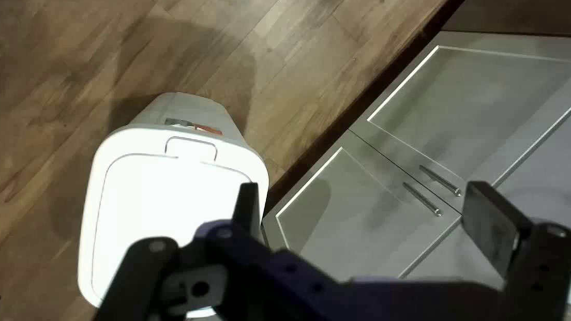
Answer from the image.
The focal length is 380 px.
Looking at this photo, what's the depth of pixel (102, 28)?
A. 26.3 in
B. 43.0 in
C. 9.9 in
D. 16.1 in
B. 43.0 in
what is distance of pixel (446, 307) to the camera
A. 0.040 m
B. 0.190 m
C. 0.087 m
C. 0.087 m
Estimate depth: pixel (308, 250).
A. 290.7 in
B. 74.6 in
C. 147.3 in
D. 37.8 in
D. 37.8 in
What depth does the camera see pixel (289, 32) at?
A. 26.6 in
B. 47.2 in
B. 47.2 in
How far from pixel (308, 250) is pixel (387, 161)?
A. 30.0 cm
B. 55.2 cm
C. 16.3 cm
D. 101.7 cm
A. 30.0 cm
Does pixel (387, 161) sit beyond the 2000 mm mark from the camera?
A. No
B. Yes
A. No
